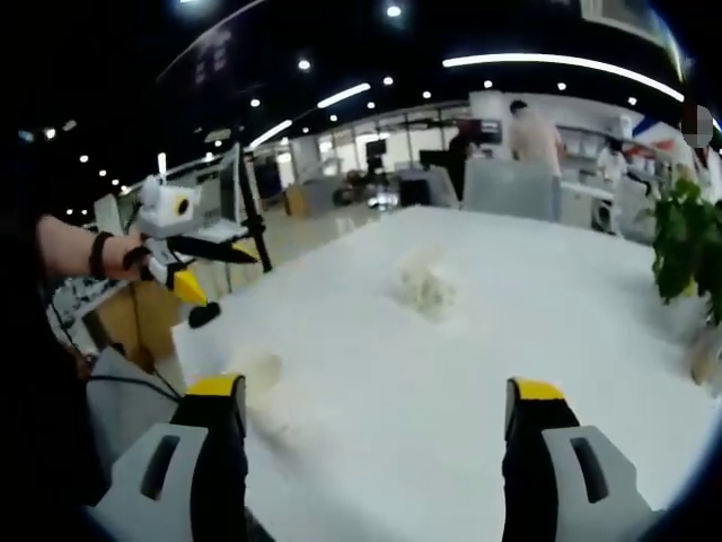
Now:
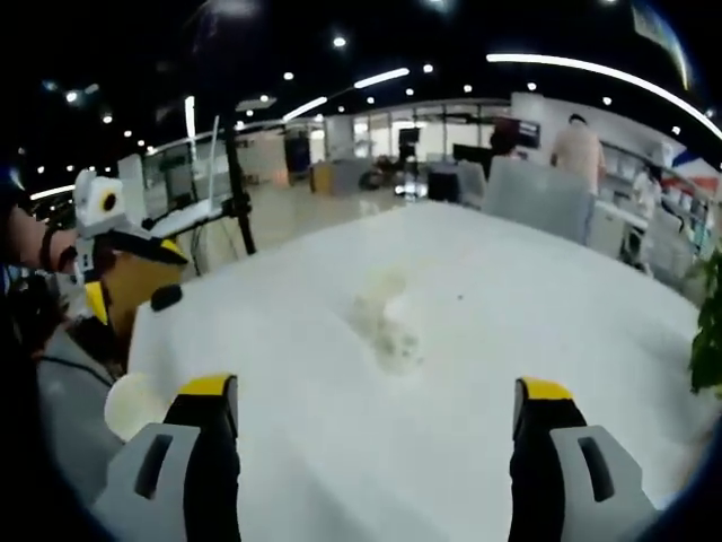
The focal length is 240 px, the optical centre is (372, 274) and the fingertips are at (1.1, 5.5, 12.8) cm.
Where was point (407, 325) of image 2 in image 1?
[449, 280]
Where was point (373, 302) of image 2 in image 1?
[418, 271]
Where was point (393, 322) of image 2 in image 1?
[439, 278]
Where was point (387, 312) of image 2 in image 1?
[433, 273]
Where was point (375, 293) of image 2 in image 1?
[417, 265]
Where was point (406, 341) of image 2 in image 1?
[450, 291]
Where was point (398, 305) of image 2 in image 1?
[439, 269]
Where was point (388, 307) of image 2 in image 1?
[433, 271]
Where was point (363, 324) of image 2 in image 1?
[407, 295]
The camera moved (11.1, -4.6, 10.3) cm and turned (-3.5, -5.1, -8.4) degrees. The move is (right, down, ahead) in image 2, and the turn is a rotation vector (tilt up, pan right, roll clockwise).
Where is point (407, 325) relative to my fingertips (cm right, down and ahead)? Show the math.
Match in image 1: (449, 280)
Lens distortion: small
Without the rotation = (449, 280) rotated by (3.5, 5.1, 8.4) degrees = (472, 278)
Disparity in x = 472 − 407 = 65 px
Pixels from centre = 472 − 372 = 100 px
Depth = (focal length × move right − pixels from centre × move ahead) / disparity = (240 × 11.1 − 100 × 10.3) / 65 = (2664 − 1030) / 65 = 1634 / 65 = 25.1 cm
Right of the camera ≈ 3.8 cm
Down from the camera ≈ 5.4 cm
From the fingertips = (right, down, depth) − fingertips = (3.8, 5.4, 25.1) − (1.1, 5.5, 12.8) = (2.7, -0.1, 12.3) cm
Between the fingers? no
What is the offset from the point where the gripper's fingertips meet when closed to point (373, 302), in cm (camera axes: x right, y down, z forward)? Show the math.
Match in image 1: (418, 271)
Lens distortion: small
Without the rotation = (418, 271) rotated by (3.5, 5.1, 8.4) degrees = (442, 265)
Disparity in x = 442 − 373 = 69 px
Pixels from centre = 442 − 372 = 70 px
Depth = (focal length × move right − pixels from centre × move ahead) / disparity = (240 × 11.1 − 70 × 10.3) / 69 = (2664 − 721) / 69 = 1943 / 69 = 28.2 cm
Right of the camera = (x − centre x) × depth / focal length = (373 − 372) × 28.2 / 240 = 0.1 cm
Down from the camera = (y − centre y) × depth / focal length = (302 − 274) × 28.2 / 240 = 3.3 cm
From the fingertips = (right, down, depth) − fingertips = (0.1, 3.3, 28.2) − (1.1, 5.5, 12.8) = (-1.0, -2.2, 15.4) cm
Between the fingers? no
